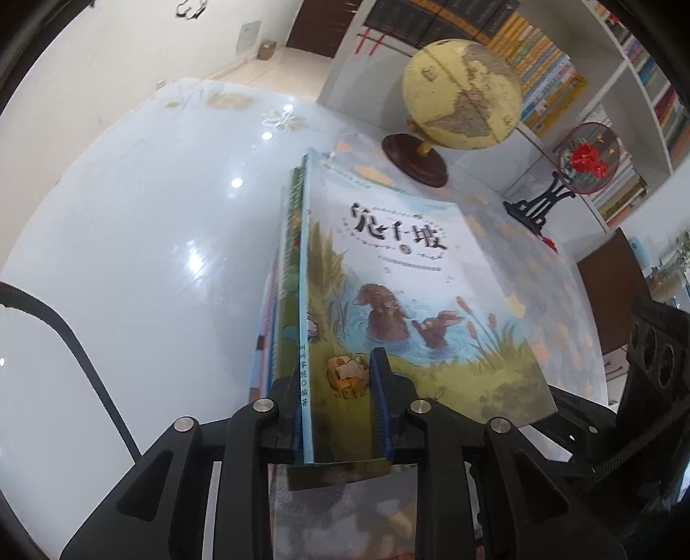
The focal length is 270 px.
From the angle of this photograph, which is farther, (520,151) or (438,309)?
(520,151)

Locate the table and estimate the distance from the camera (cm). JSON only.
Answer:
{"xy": [129, 259], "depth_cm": 17.6}

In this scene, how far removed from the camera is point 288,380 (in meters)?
0.093

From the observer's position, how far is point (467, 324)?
0.166m

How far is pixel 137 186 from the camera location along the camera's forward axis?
0.209 m

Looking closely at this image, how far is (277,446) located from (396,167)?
414 mm

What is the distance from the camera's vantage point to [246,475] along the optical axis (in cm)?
4.8

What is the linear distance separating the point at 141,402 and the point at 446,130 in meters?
0.440

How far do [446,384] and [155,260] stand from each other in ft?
0.784

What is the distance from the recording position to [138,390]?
13.7 cm

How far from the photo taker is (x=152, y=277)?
179mm

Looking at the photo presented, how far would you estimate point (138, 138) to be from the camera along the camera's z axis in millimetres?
237

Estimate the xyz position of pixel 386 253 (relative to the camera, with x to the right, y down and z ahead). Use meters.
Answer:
(0.031, -0.024, 0.185)

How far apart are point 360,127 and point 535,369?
18.29 inches

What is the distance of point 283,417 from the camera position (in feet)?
0.247

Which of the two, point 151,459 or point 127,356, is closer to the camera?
point 151,459

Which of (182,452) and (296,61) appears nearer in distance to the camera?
(182,452)

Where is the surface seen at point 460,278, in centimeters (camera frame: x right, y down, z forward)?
(9.3, -0.7, 19.3)
